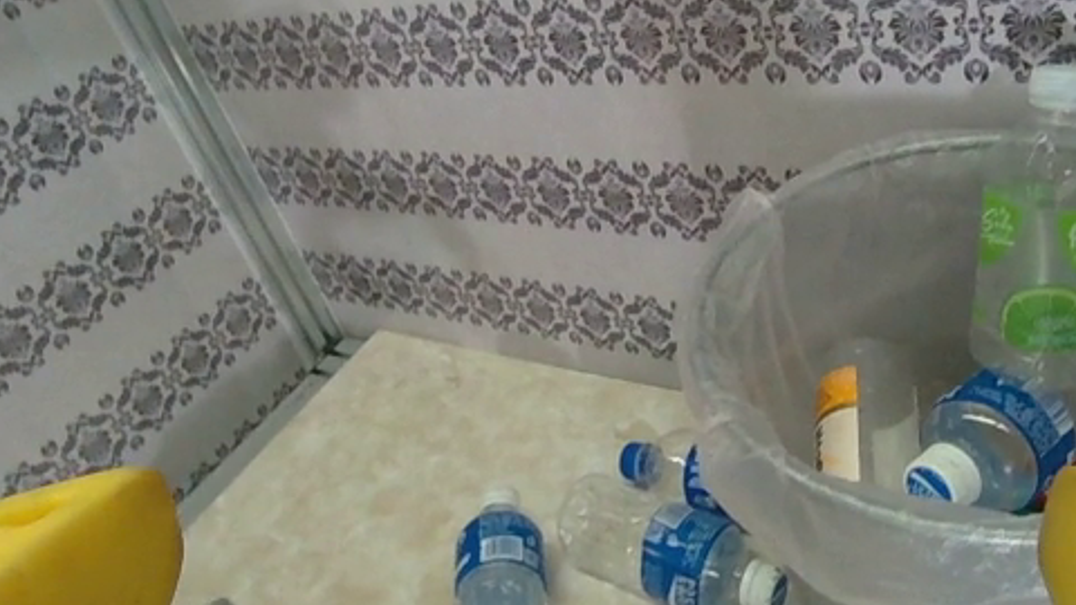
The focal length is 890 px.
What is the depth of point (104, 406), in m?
0.828
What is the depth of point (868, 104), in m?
0.537
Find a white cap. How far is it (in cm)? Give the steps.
Position in the image: (942, 473)
Opposite edges: (909, 465), (979, 478)
Size in the image = √((979 − 909)² + (478 − 465)²) = 71 px
True size ≈ 3.3 cm
Distance from the camera = focal length × true size ÷ size in the image = 890 × 3.3 ÷ 71 = 41.4 cm
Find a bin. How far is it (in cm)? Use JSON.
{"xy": [922, 594], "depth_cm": 31.0}
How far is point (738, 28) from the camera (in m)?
0.551
